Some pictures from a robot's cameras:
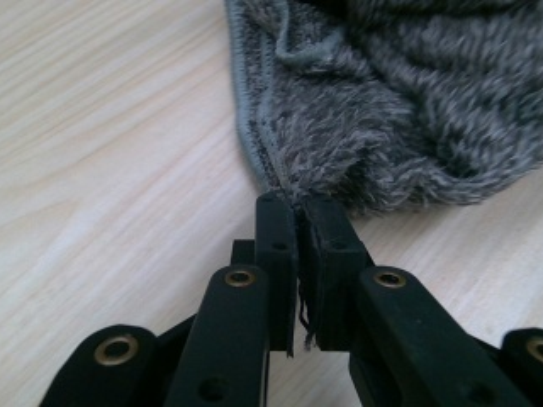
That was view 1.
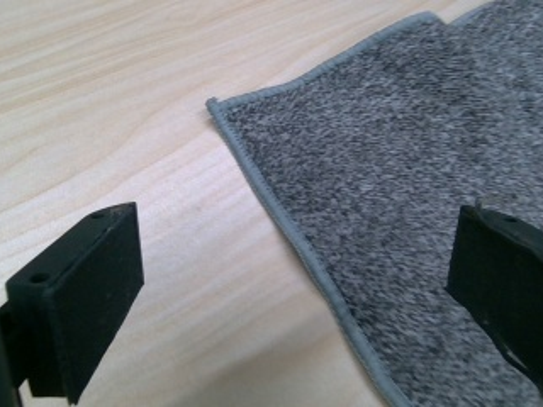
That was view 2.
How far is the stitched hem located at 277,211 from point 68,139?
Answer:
3.8 inches
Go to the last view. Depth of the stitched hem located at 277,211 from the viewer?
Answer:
6.0 inches
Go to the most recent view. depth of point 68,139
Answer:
6.3 inches
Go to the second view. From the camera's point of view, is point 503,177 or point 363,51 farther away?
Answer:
point 363,51
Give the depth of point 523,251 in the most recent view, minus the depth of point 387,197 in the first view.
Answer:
-1.1 inches
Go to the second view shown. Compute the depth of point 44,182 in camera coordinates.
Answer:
5.9 inches
